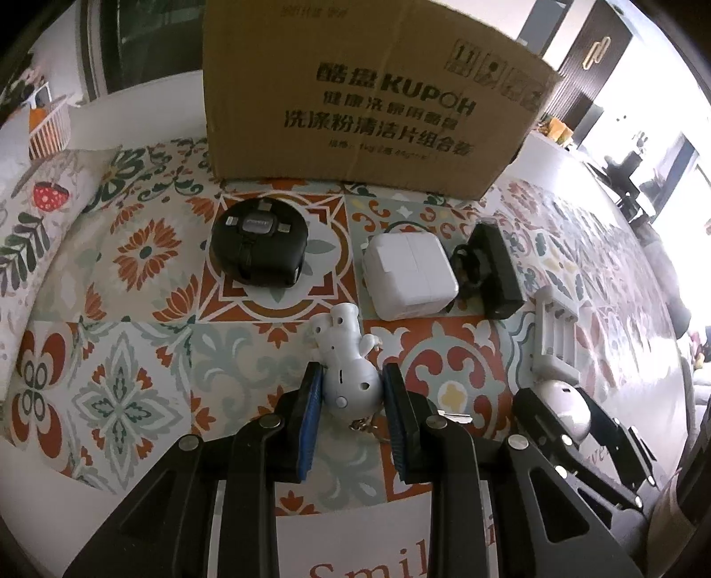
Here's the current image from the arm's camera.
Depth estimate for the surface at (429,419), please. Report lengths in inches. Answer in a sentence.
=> In camera coordinates, the surface at (429,419) has a depth of 3.0 in.
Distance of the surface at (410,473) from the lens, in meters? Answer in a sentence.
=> The surface at (410,473) lies at roughly 0.062 m from the camera.
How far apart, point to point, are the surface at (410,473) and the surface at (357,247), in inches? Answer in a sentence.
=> The segment joining the surface at (410,473) and the surface at (357,247) has a length of 5.4 in.
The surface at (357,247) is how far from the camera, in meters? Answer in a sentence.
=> The surface at (357,247) appears at a camera distance of 0.173 m.
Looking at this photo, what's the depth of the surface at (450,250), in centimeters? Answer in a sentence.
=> Seen from the camera, the surface at (450,250) lies at a depth of 19.2 cm.
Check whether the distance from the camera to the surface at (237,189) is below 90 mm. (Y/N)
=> N
